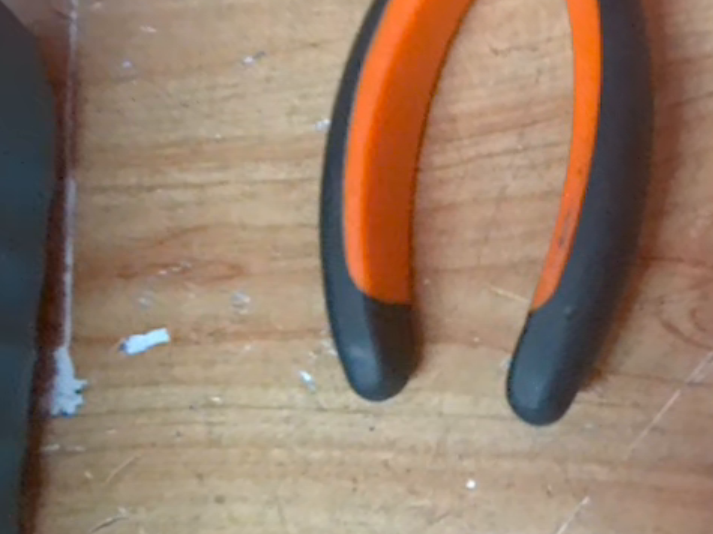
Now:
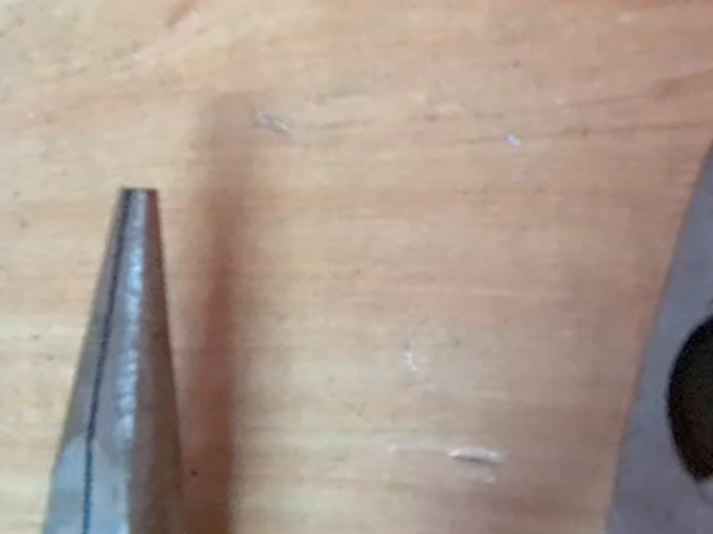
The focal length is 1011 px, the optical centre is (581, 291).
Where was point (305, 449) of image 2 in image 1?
out of view
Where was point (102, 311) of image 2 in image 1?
out of view
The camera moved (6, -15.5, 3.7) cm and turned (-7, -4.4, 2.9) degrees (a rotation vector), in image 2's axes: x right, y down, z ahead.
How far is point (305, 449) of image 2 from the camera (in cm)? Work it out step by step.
Match in image 1: out of view, so can't triangulate
Estimated depth ≈ 12.7 cm
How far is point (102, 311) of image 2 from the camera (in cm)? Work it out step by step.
Match in image 1: out of view, so can't triangulate
Estimated depth ≈ 11.9 cm
